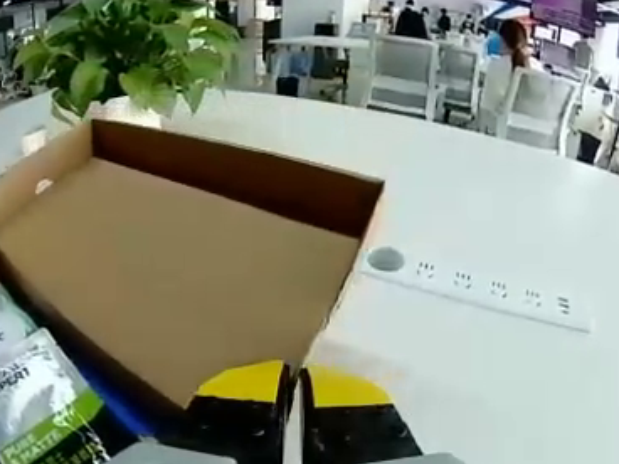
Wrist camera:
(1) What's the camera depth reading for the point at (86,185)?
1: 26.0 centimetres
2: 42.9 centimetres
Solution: 1
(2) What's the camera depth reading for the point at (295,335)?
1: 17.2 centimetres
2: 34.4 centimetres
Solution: 1
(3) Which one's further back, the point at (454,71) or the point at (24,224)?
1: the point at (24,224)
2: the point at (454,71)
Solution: 2
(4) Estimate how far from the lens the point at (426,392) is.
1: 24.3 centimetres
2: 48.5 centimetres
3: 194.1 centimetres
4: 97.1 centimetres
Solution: 1
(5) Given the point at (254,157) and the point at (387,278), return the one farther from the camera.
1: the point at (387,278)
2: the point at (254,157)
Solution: 1
